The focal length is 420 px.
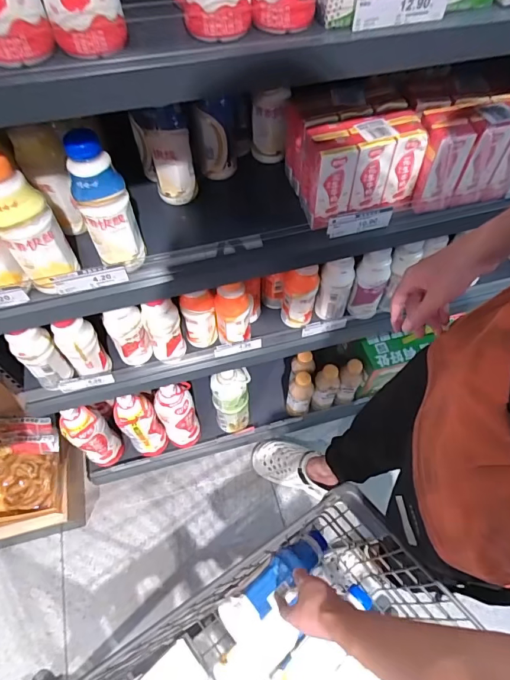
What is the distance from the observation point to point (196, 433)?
1.12 meters

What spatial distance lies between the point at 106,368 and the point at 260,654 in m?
0.56

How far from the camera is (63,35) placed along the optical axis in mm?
368

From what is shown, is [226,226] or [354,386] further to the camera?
[354,386]

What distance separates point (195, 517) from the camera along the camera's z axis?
1.19 meters

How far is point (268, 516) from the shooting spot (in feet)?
3.96

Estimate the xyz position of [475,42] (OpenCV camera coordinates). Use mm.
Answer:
(237, -319, 447)

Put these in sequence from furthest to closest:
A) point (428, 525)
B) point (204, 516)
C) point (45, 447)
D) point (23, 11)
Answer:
1. point (204, 516)
2. point (45, 447)
3. point (428, 525)
4. point (23, 11)

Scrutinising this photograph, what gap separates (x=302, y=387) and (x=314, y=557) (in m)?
0.45

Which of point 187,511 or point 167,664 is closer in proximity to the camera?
point 167,664

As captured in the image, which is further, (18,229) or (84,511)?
(84,511)

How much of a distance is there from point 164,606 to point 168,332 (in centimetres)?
77.6

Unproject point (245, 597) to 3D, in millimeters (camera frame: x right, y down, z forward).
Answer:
(-14, 380, 614)

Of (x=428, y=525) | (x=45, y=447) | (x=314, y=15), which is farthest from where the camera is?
(x=45, y=447)

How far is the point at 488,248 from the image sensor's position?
0.42 meters

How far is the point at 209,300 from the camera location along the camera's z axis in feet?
2.48

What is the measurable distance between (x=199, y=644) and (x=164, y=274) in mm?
591

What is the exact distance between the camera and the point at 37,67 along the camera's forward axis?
14.69 inches

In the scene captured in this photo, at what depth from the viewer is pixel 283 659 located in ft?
2.06

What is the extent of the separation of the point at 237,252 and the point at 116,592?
3.227ft

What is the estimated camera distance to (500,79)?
2.180 feet

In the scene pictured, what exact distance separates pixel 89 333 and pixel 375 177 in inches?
21.56

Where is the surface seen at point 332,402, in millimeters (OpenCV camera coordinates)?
(220, 178, 1186)
